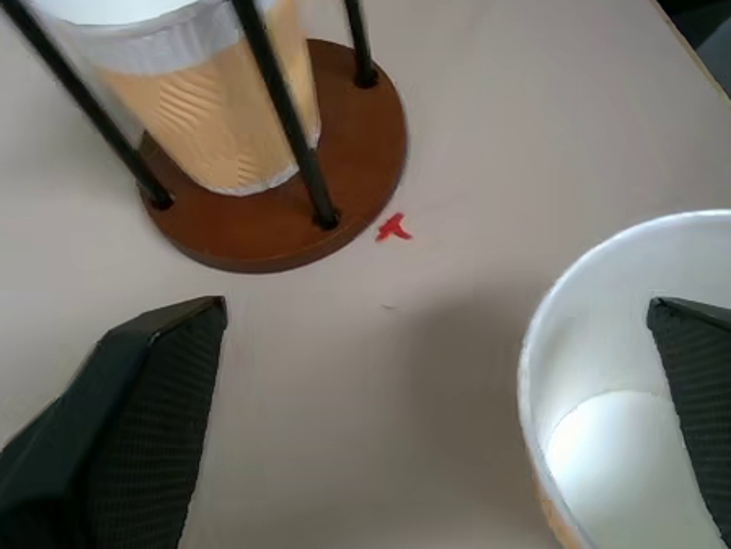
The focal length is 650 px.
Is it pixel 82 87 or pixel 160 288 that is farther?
pixel 160 288

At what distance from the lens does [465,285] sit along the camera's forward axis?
0.22 meters

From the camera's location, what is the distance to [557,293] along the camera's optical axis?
123mm

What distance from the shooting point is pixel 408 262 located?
0.737 ft

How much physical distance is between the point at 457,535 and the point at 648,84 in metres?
0.18

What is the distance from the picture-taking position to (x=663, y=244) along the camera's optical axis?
131 mm

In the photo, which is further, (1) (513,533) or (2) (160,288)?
(2) (160,288)

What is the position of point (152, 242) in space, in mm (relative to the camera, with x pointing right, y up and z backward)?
(-81, 12, -245)

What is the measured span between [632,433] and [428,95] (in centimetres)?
14.6

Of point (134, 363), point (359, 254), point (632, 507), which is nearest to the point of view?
point (134, 363)

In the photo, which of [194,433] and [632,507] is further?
[632,507]

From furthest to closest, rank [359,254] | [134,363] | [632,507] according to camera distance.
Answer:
[359,254] > [632,507] > [134,363]

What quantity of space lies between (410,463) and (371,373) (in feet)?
0.10

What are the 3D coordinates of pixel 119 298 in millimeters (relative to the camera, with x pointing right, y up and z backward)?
(-90, -9, -237)

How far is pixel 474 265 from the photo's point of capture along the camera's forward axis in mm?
219

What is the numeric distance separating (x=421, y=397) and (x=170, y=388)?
13.1 centimetres

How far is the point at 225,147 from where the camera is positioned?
0.675 ft

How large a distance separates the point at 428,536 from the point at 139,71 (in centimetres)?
15.1

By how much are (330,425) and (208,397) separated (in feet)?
0.37

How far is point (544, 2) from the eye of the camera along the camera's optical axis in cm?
26.8

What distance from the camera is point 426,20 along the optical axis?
0.27m

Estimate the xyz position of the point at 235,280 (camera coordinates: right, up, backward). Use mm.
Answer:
(-47, -2, -233)

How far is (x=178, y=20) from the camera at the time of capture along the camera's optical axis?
156mm
